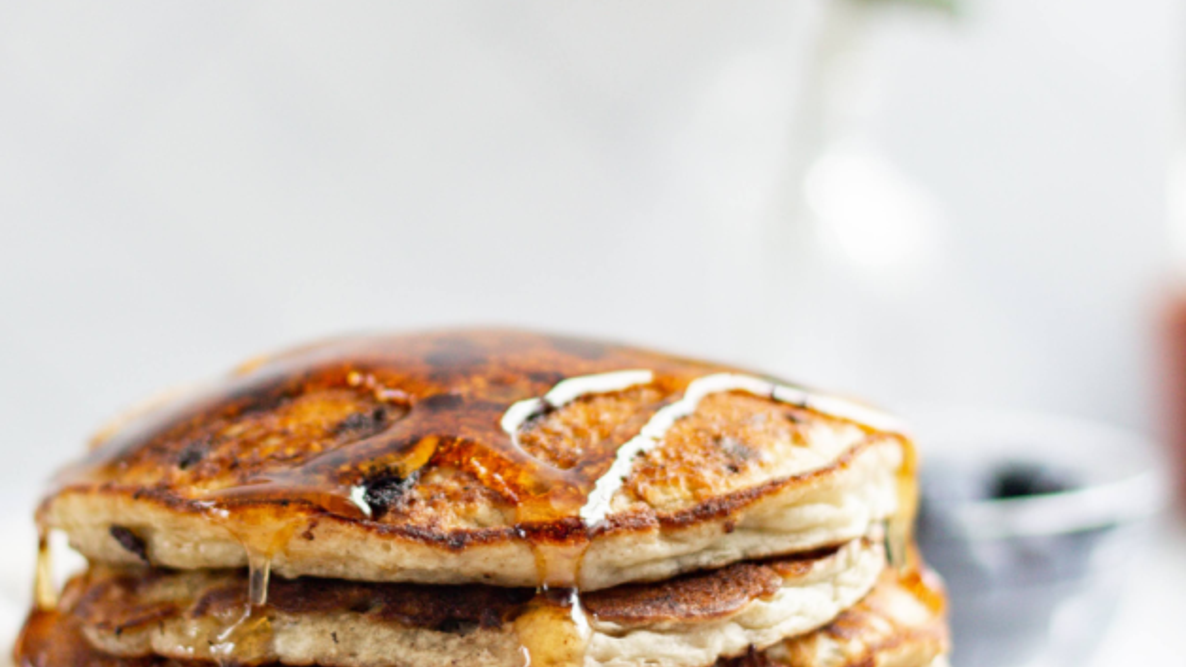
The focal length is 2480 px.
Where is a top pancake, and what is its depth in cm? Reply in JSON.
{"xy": [478, 467], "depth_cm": 28.2}
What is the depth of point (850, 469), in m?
0.294
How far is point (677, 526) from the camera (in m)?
0.280
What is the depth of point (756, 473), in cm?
28.7
